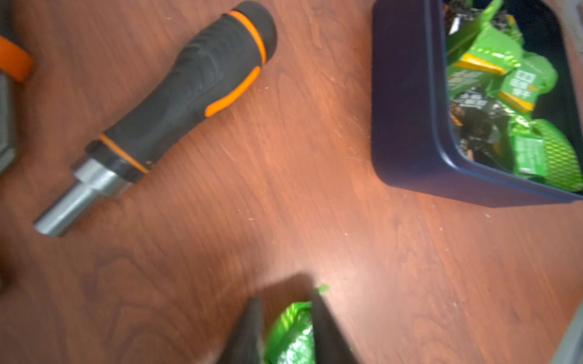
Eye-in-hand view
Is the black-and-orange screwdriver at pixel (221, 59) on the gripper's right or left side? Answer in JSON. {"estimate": "left"}
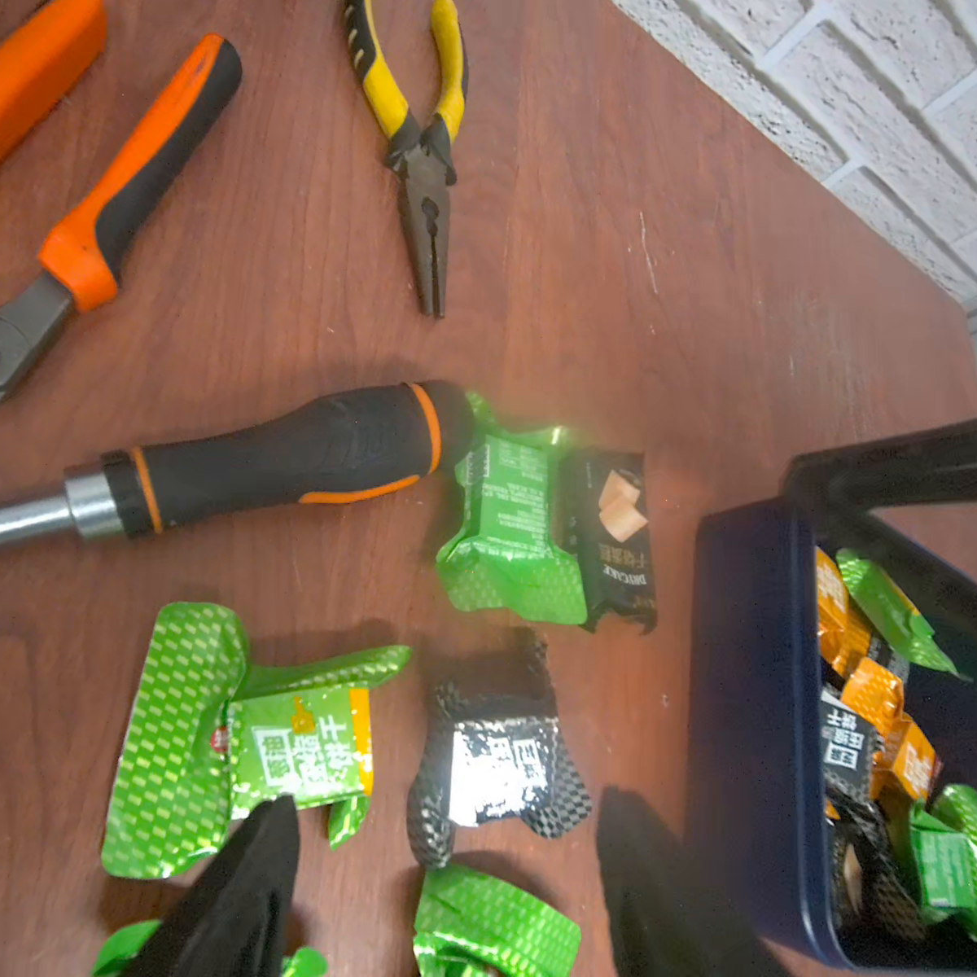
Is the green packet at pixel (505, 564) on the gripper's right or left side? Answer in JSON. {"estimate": "right"}
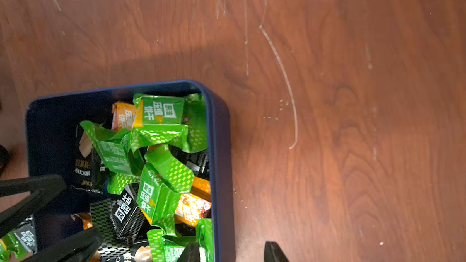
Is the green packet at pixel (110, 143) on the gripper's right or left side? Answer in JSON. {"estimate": "left"}
